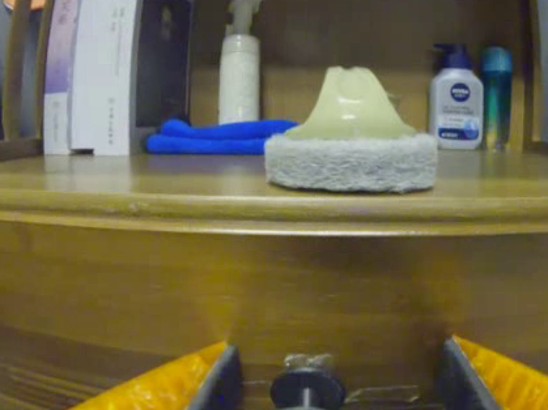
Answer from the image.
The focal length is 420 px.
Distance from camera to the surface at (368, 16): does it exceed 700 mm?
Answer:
no
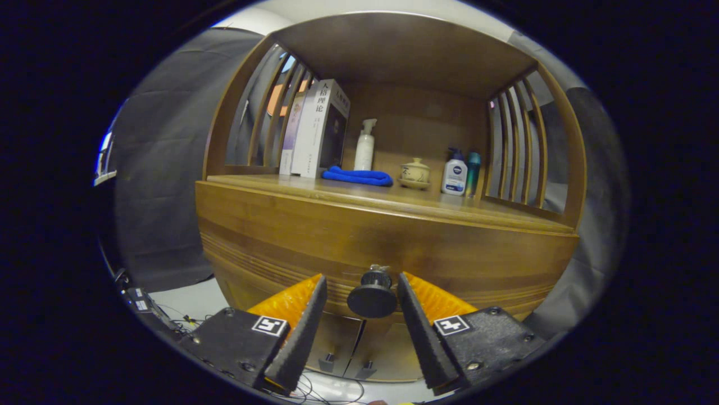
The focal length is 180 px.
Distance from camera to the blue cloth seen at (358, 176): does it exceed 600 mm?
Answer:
no
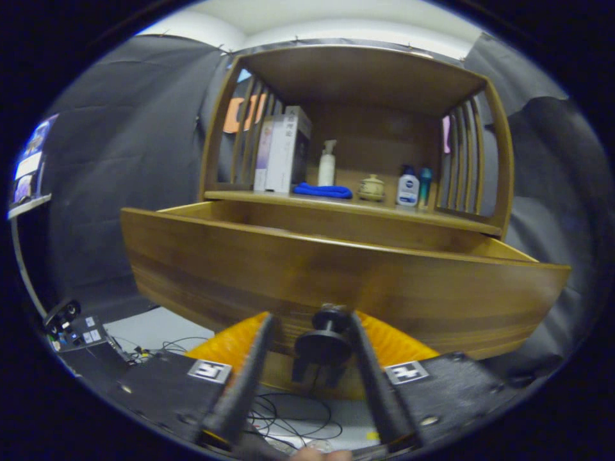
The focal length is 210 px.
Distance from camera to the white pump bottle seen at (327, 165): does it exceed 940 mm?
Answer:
no
